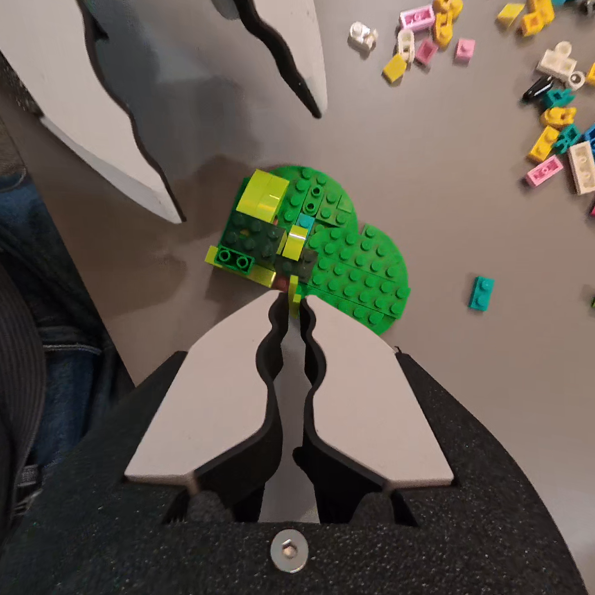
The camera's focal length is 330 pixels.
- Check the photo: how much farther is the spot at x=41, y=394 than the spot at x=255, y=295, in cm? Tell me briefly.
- Approximately 4.9 centimeters.
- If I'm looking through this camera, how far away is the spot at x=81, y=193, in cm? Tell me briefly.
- Somewhere near 17.4 centimeters.
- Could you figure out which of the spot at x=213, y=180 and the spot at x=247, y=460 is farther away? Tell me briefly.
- Looks like the spot at x=213, y=180.
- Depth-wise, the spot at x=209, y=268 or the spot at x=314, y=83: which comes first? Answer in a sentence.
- It looks like the spot at x=314, y=83 is nearer.
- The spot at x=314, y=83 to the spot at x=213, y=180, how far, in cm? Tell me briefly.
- 6.7 centimeters
